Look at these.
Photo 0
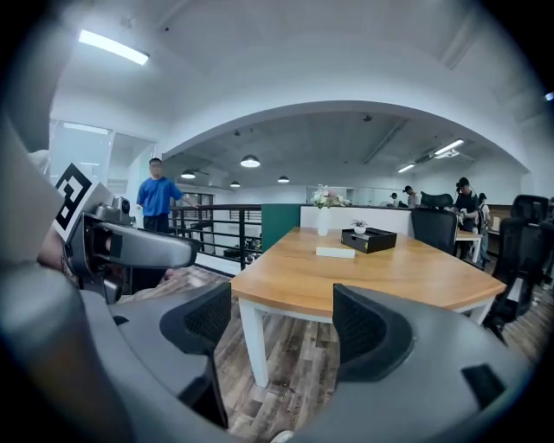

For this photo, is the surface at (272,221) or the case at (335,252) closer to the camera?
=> It looks like the case at (335,252) is nearer.
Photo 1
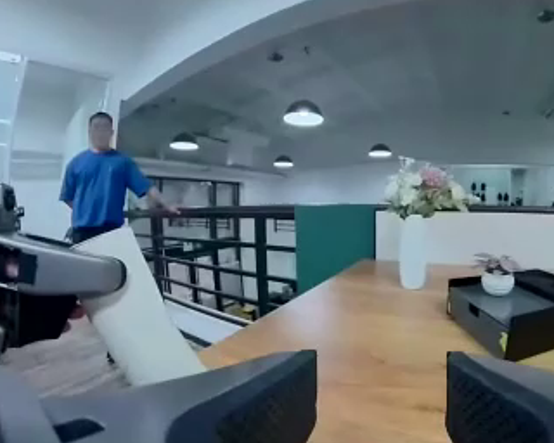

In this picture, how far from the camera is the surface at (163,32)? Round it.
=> It's 2.3 m away.
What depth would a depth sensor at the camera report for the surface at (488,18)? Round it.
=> It's about 1.9 m away.
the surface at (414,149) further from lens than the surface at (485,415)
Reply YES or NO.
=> YES
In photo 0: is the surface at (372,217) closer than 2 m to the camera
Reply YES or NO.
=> YES
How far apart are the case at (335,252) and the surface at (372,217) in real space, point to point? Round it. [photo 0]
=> Looks like 0.8 m.
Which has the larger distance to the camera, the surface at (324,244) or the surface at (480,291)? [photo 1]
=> The surface at (324,244), by depth.
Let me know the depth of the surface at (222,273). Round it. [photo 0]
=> Roughly 1.7 m.
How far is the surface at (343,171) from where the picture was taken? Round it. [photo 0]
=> Looks like 4.9 m.
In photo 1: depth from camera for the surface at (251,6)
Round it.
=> It's 1.5 m away.
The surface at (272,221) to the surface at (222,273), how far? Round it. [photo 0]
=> Best guess: 1.1 m.
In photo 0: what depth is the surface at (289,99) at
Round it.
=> I'd estimate 1.2 m.
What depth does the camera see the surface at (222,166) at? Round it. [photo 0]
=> Maybe 5.4 m.
